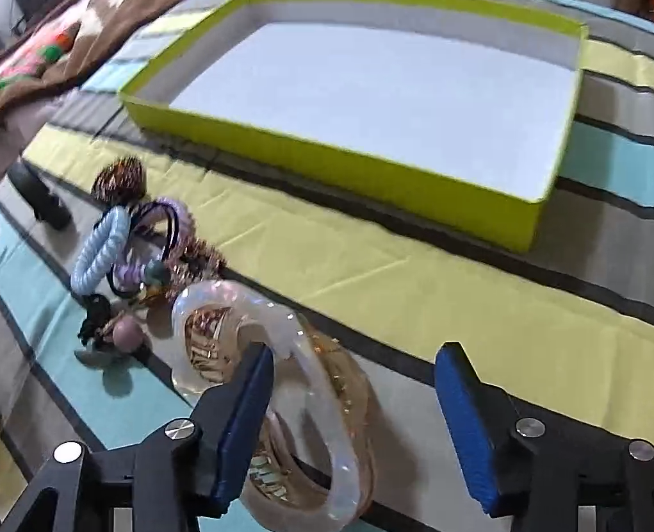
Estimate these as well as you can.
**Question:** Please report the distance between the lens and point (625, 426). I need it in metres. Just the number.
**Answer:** 0.098

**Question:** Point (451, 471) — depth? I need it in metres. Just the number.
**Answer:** 0.111

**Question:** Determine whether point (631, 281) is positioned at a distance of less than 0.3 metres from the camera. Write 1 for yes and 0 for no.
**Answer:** 1

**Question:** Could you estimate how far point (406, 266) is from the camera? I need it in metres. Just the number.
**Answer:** 0.151

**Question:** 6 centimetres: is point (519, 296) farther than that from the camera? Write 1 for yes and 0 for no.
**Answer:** 1

